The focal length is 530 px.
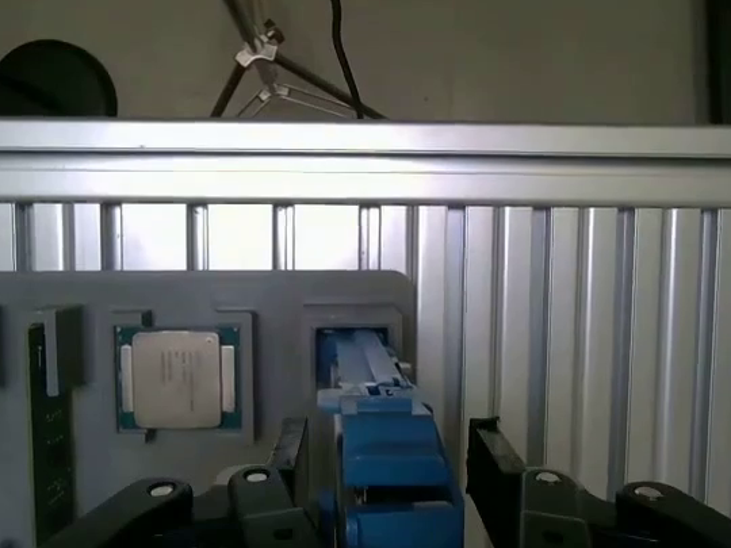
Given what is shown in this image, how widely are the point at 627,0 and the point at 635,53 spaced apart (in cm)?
10.7

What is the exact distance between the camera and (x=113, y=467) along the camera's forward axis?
23.9 centimetres

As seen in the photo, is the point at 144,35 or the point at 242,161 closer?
the point at 242,161

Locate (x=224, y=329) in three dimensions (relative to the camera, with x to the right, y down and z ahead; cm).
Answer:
(-6.1, 2.4, 22.6)

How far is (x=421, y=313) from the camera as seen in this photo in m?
0.250

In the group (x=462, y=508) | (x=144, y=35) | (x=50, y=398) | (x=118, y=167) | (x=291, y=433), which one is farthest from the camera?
(x=144, y=35)

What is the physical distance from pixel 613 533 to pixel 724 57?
4.017ft

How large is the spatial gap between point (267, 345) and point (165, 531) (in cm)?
14.7

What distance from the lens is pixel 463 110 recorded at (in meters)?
1.075

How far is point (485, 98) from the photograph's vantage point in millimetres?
1076

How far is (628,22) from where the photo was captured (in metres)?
1.081

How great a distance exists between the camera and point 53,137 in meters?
0.236

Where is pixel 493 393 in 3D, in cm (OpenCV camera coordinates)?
(6.1, 5.7, 25.4)

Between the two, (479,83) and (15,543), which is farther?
(479,83)

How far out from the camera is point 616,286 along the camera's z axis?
255 mm

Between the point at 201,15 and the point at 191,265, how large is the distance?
990mm

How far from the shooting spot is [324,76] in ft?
3.437

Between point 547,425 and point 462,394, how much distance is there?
4.4cm

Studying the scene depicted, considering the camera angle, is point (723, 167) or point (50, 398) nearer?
point (50, 398)

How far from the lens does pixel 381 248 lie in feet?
0.811

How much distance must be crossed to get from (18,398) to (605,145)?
0.295 meters

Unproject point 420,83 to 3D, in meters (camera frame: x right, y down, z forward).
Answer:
(0.110, -0.384, 1.067)

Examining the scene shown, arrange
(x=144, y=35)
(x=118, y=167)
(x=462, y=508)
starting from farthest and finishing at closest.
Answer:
(x=144, y=35) → (x=118, y=167) → (x=462, y=508)
